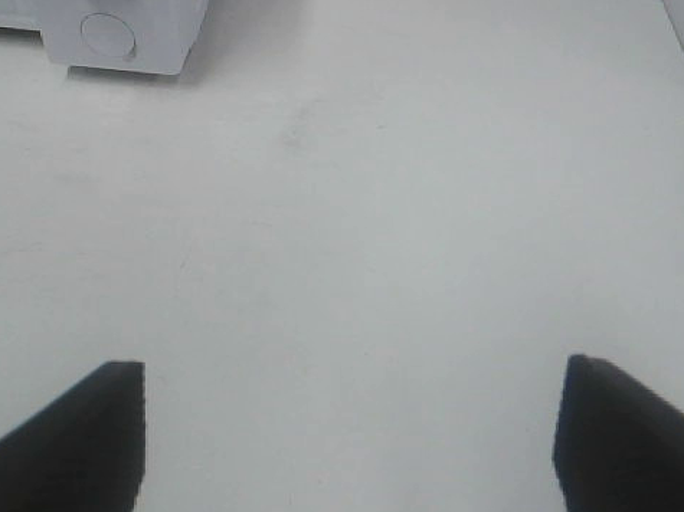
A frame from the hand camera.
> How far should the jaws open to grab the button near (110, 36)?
Approximately 35 mm.
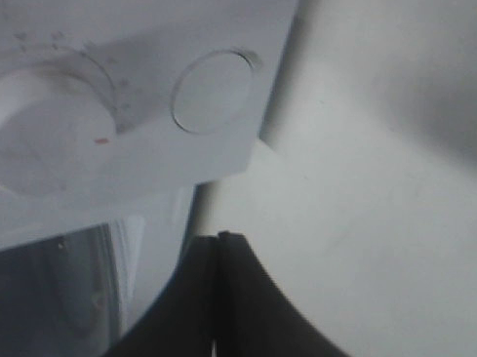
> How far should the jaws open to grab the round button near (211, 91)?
Approximately 36 mm.
